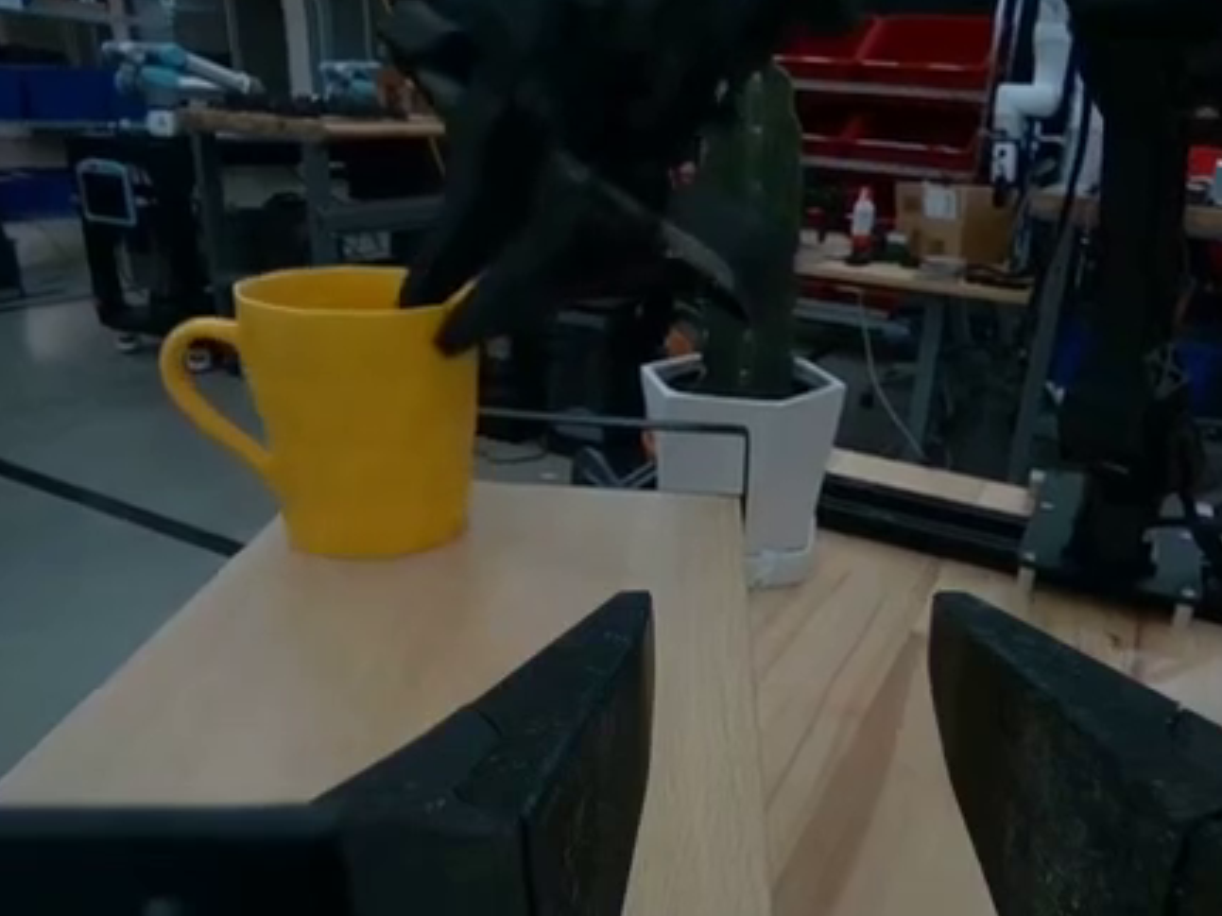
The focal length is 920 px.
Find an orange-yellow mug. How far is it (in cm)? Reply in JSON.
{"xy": [367, 401], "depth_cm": 32.2}
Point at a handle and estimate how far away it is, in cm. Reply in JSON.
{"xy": [197, 330], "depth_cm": 33.5}
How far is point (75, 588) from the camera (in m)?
1.930
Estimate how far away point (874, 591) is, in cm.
65.9
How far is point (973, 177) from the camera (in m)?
2.840
